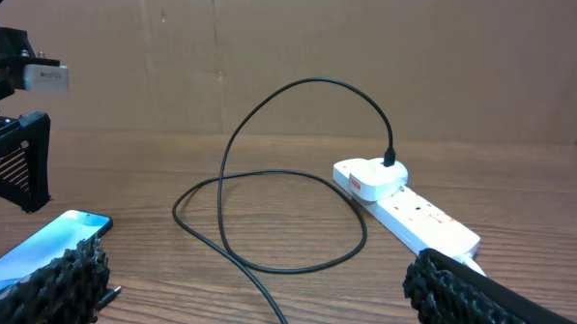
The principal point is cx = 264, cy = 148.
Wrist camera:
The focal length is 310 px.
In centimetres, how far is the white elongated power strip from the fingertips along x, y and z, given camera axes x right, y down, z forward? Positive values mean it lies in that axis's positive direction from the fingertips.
[17.0, 4.8, 23.9]
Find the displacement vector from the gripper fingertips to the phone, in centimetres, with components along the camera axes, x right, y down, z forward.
[-23.1, 5.9, 28.7]
